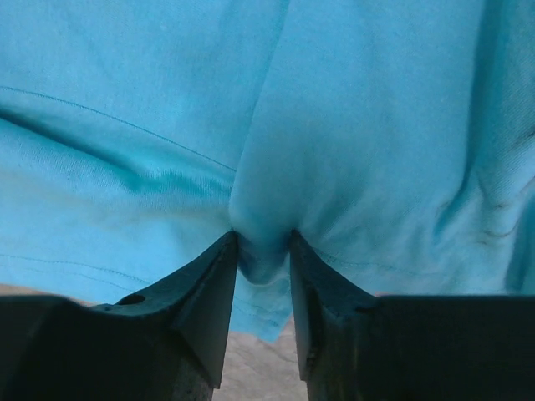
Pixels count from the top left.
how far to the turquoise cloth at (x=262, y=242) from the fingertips About 0.1 in.
